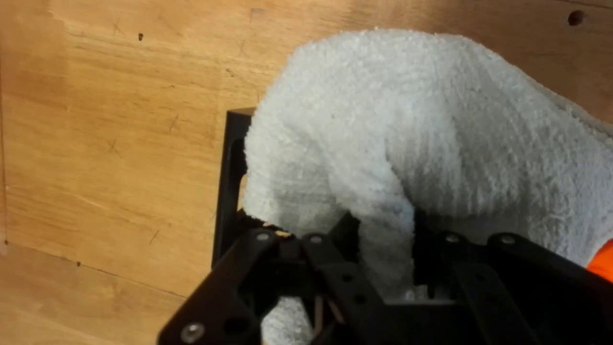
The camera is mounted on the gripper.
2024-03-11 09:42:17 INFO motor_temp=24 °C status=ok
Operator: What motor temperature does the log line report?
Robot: The log line reports a motor temperature of 24 °C.
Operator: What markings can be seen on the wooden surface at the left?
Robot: The wood has small dark scratches and cross-shaped marks on it.
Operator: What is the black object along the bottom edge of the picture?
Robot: It is the robot's or hand-held device's gripper.
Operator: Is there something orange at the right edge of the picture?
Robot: Yes, there is.
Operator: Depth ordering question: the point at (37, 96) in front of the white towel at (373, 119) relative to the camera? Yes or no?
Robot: No
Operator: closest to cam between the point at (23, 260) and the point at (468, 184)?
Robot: The point at (468, 184)
